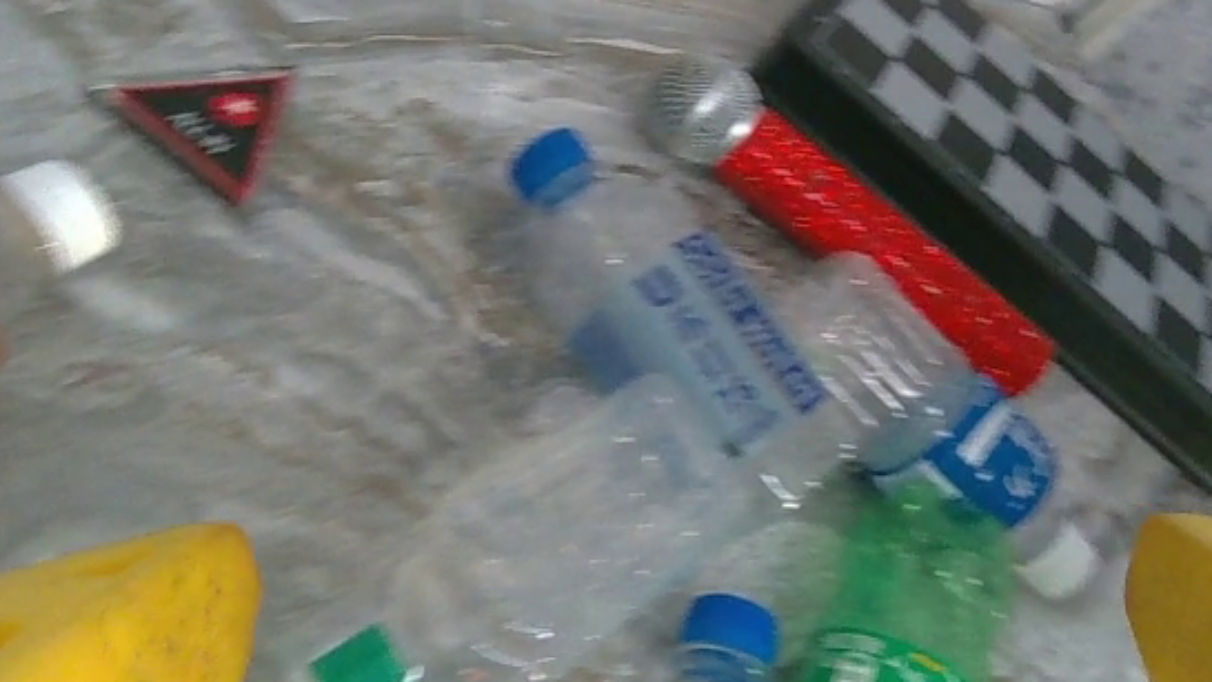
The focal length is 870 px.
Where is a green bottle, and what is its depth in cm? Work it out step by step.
Pixel: (893, 674)
Edge pixels: (823, 623), (990, 649)
Span in pixels = sqrt((990 - 823)^2 + (649 - 623)^2) = 169 px
Physical span: about 5.5 cm
Depth = focal length * physical span / span in pixels = 870 * 5.5 / 169 = 28.3 cm
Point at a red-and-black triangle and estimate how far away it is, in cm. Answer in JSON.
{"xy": [216, 118], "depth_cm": 30.5}
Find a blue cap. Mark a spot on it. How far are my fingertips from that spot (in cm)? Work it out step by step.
Where the fingertips would meet: pixel (686, 569), depth: about 9.3 cm
Blue cap: pixel (731, 623), depth: about 26.7 cm
Ahead = object depth - fingertip depth = 26.7 - 9.3 = 17.4 cm
Right of the fingertips: about 1.6 cm
Down from the fingertips: about 8.3 cm
Distance = sqrt(ahead^2 + right^2 + down^2) = sqrt(17.4^2 + 1.6^2 + 8.3^2) = 19.3 cm
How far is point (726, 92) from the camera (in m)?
0.39
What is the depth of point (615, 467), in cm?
25.6
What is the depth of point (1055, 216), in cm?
47.9
